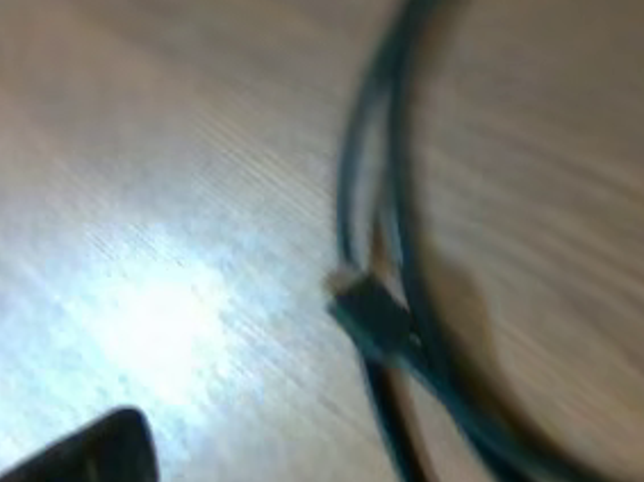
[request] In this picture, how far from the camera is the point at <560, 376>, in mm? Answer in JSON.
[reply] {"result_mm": 183}
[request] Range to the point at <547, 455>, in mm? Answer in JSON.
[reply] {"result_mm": 187}
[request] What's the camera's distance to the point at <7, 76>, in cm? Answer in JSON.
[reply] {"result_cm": 32.0}
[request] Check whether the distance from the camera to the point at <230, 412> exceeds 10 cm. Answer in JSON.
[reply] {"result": true}
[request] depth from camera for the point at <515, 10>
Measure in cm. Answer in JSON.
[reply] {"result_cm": 18.6}
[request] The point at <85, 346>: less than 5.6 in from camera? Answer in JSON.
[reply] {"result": false}
